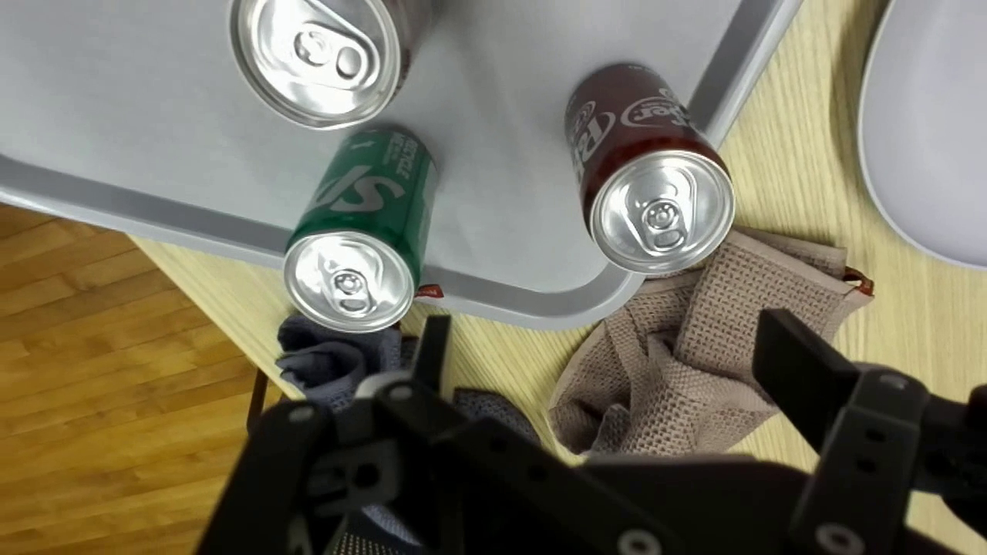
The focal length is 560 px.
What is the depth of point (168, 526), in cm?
187.2
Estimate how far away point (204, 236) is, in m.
0.327
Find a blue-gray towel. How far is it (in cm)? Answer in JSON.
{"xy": [331, 358], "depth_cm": 36.4}
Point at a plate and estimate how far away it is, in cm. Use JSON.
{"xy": [933, 139], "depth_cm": 30.0}
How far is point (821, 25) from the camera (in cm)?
27.2
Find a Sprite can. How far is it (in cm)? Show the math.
Position in the image: (362, 223)
Endpoints: (301, 218), (426, 238)
Apparent span = sqrt((426 - 301)^2 + (238 - 218)^2) = 127 px
Real span ≈ 5.2 cm
Depth = focal length * real span / apparent span = 560 * 5.2 / 127 = 22.9 cm
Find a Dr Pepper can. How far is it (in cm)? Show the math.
Position in the image: (655, 170)
Endpoints: (583, 213), (695, 131)
Apparent span = sqrt((695 - 583)^2 + (213 - 131)^2) = 139 px
Real span ≈ 5.1 cm
Depth = focal length * real span / apparent span = 560 * 5.1 / 139 = 20.5 cm
